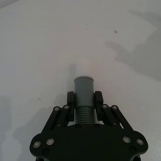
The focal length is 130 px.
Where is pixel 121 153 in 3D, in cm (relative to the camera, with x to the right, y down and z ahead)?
(2.9, 5.1, 9.1)

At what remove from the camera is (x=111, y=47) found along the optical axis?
9.15 inches

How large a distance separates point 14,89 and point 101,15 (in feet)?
0.71

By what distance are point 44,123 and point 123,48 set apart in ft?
0.58

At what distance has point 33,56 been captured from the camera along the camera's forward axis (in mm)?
234

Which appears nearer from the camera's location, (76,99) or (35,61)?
(76,99)

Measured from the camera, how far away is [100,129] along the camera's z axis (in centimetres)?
11.1

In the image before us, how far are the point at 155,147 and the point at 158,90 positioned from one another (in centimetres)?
8.0

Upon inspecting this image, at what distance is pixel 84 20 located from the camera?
0.863 ft

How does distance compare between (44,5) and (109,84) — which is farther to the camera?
(44,5)

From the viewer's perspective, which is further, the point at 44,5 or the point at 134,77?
the point at 44,5

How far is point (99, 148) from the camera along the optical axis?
9.4cm

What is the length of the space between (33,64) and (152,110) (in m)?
0.20

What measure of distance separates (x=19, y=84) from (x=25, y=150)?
0.10 metres

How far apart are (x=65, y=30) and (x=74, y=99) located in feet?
0.49

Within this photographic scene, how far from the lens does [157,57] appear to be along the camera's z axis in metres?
0.22

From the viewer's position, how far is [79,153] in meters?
0.09

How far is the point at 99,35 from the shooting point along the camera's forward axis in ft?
0.80

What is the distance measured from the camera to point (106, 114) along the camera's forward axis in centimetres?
14.5

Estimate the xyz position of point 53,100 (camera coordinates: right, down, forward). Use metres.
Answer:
(-0.041, 0.031, 0.199)

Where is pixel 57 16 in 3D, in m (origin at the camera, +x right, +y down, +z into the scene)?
(-0.048, -0.132, 0.274)
